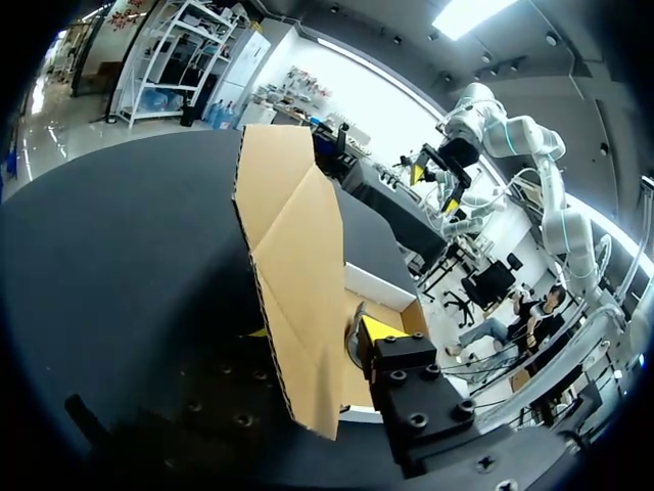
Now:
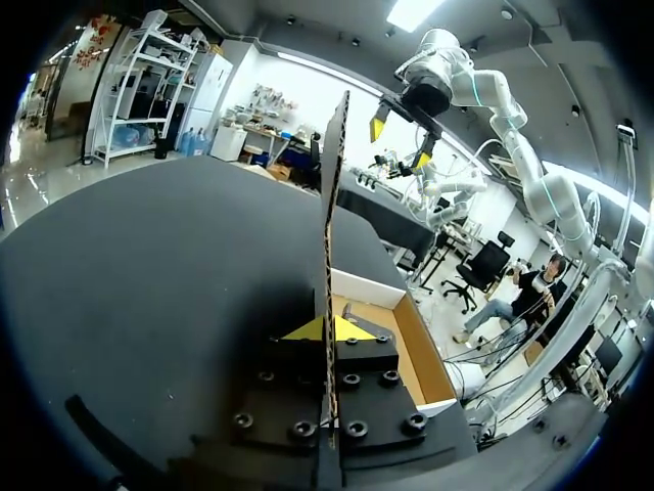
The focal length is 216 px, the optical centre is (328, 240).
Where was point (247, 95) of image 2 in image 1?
[282, 76]
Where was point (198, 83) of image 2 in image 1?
[234, 57]
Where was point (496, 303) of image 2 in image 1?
[493, 322]
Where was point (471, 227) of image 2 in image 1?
[482, 243]
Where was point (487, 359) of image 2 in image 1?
[474, 377]
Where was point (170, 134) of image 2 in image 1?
[198, 103]
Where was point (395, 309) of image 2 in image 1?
[403, 312]
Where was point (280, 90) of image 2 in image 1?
[315, 76]
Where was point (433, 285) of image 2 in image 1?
[436, 294]
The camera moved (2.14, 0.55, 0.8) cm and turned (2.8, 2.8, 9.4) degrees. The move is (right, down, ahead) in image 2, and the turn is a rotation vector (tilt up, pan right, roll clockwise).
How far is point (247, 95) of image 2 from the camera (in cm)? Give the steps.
Same point in image 1: (282, 76)
Lens distortion: too large to triangulate
Estimated depth ≈ 393.3 cm
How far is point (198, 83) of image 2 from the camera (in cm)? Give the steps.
Same point in image 1: (234, 57)
Lens distortion: too large to triangulate
Estimated depth ≈ 251.1 cm
